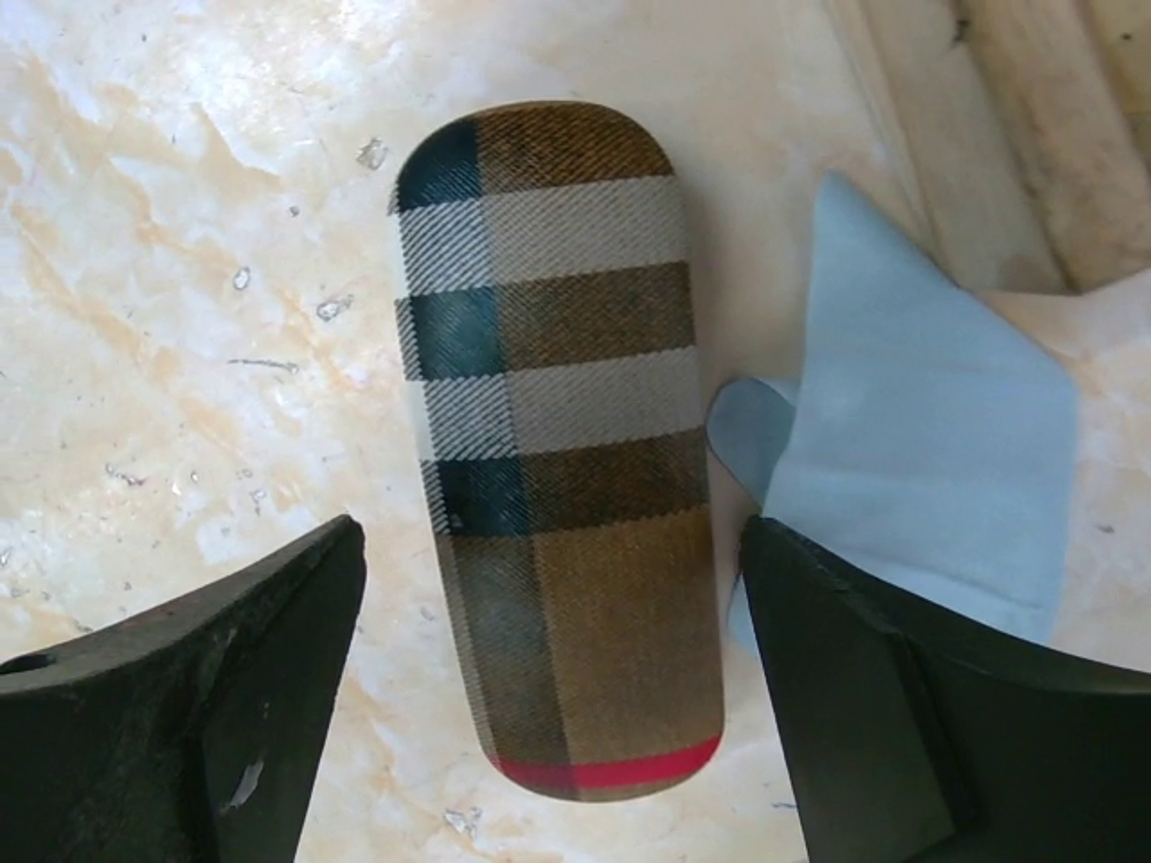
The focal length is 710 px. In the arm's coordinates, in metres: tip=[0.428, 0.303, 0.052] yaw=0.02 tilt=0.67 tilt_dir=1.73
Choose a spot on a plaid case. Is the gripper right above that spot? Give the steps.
Plaid case: at (545, 301)
Where the gripper would land: (557, 532)
Gap right in the image ≈ -0.001 m
Gap up in the image ≈ 0.048 m
Image right, in the arm's axes = (cos(yaw), sin(yaw)) = (cos(0.02), sin(0.02)) = (1.000, 0.020)
Image up, in the arm's axes = (-sin(yaw), cos(yaw)) = (-0.020, 1.000)
Move = gap right × image right + gap up × image up = -0.001 × (1.000, 0.020) + 0.048 × (-0.020, 1.000) = (-0.002, 0.048) m
New position = tip + move = (0.428, 0.303) + (-0.002, 0.048) = (0.426, 0.351) m
Length of the move = √((-0.002)² + 0.048²) = 0.048 m
Lined up (within 0.02 m)? 0.048 ≥ 0.02, so no
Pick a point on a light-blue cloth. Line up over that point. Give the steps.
Light-blue cloth: at (918, 453)
Where the gripper would land: (557, 532)
Gap right in the image ≈ 0.079 m
Gap up in the image ≈ 0.015 m
Image right, in the arm's axes = (cos(yaw), sin(yaw)) = (cos(0.02), sin(0.02)) = (1.000, 0.020)
Image up, in the arm's axes = (-sin(yaw), cos(yaw)) = (-0.020, 1.000)
Move = gap right × image right + gap up × image up = 0.079 × (1.000, 0.020) + 0.015 × (-0.020, 1.000) = (0.079, 0.017) m
New position = tip + move = (0.428, 0.303) + (0.079, 0.017) = (0.507, 0.320) m
Length of the move = √(0.079² + 0.017²) = 0.081 m
Lined up to begin with (within 0.02 m)? 0.081 ≥ 0.02, so no
